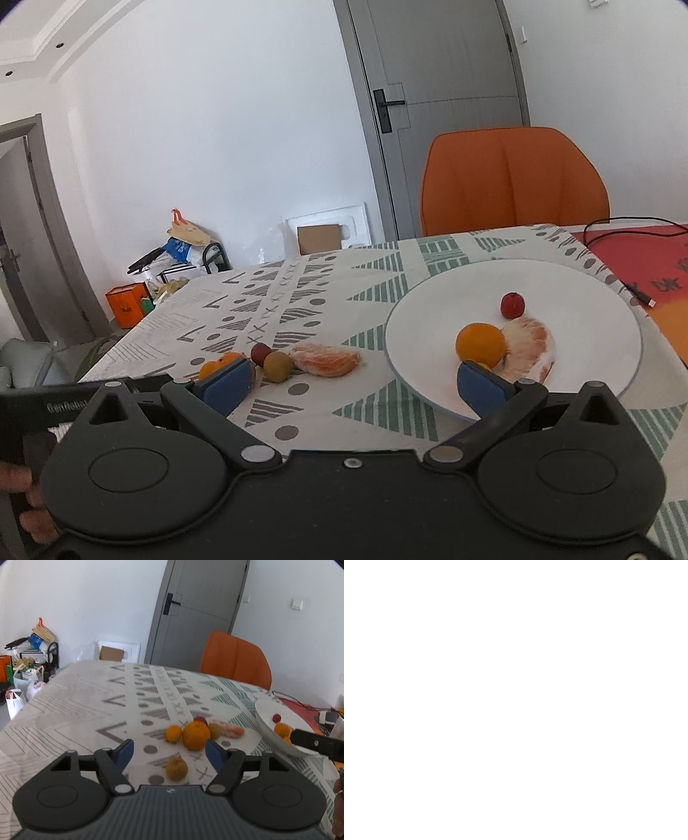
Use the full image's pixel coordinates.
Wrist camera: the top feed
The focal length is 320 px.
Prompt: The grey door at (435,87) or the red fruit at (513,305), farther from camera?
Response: The grey door

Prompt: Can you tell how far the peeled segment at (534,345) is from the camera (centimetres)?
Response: Around 20.5 centimetres

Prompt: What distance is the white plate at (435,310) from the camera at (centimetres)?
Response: Around 27.8 centimetres

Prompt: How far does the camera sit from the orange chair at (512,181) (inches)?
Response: Around 26.3 inches

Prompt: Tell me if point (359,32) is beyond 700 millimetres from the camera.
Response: Yep

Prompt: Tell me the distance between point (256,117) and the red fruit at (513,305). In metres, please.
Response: Around 1.678 metres

